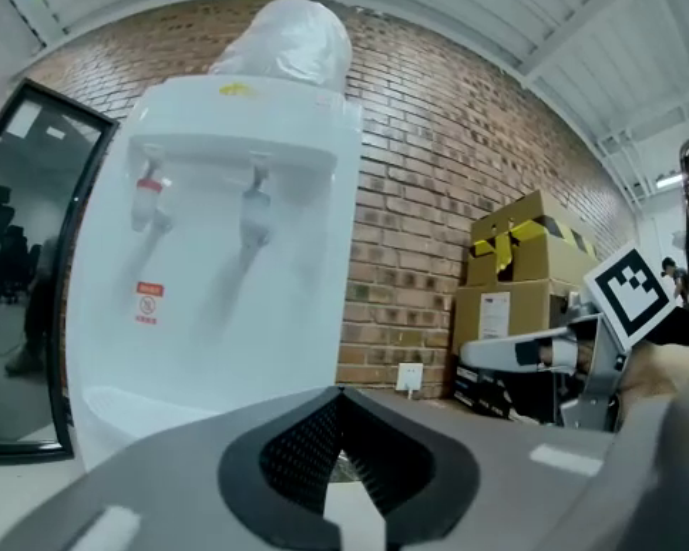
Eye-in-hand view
Operator: Tell me the distance between the surface at x=278, y=311 and the surface at x=259, y=373. (Unit: inches)
Robot: 2.7 inches
